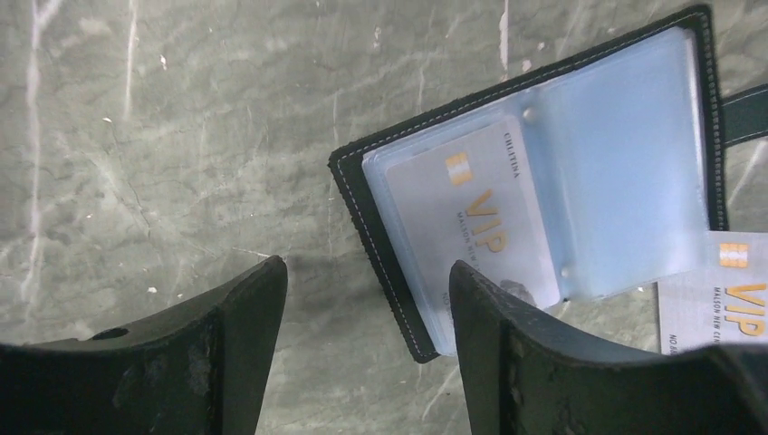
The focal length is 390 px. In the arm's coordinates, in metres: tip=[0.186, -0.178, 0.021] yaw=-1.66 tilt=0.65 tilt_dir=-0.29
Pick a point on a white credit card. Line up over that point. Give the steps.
White credit card: at (713, 298)
Where the gripper would land: (364, 256)
Error right in the picture ~ 0.159 m
Error up in the picture ~ -0.023 m
Picture right, in the arm's axes = (cos(yaw), sin(yaw)) = (cos(-1.66), sin(-1.66)) = (-0.089, -0.996)
Picture up, in the arm's axes = (-sin(yaw), cos(yaw)) = (0.996, -0.089)
Move = error right * picture right + error up * picture up = 0.159 * (-0.089, -0.996) + (-0.023) * (0.996, -0.089) = (-0.037, -0.156) m
New position = tip + move = (0.186, -0.178) + (-0.037, -0.156) = (0.149, -0.334) m
Length of the move = sqrt((-0.037)**2 + (-0.156)**2) = 0.160 m
Already lined up (within 0.02 m)? 0.160 >= 0.02, so no
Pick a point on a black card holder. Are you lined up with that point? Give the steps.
Black card holder: at (692, 18)
Where the gripper would land: (364, 256)
Error right in the picture ~ 0.127 m
Error up in the picture ~ 0.094 m
Picture right, in the arm's axes = (cos(yaw), sin(yaw)) = (cos(-1.66), sin(-1.66)) = (-0.089, -0.996)
Picture up, in the arm's axes = (-sin(yaw), cos(yaw)) = (0.996, -0.089)
Move = error right * picture right + error up * picture up = 0.127 * (-0.089, -0.996) + 0.094 * (0.996, -0.089) = (0.082, -0.135) m
New position = tip + move = (0.186, -0.178) + (0.082, -0.135) = (0.268, -0.313) m
Length of the move = sqrt(0.082**2 + (-0.135)**2) = 0.158 m
Lined up (within 0.02 m)? 0.158 >= 0.02, so no
